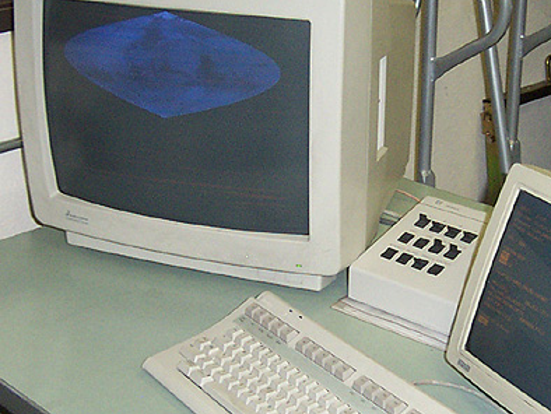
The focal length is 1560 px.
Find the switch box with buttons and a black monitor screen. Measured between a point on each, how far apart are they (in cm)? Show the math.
Switch box with buttons: pixel (420, 265), depth ≈ 209.5 cm
Black monitor screen: pixel (181, 112), depth ≈ 207.1 cm
Gap across the image ≈ 37.7 cm
Depth gap = 209.5 - 207.1 = 2.4 cm
Straight-line distance = √(gap across the image² + depth gap²) = √(37.7² + 2.4²) = 37.8 cm
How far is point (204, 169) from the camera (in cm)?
209.7
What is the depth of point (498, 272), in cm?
188.1
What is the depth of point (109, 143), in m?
2.13
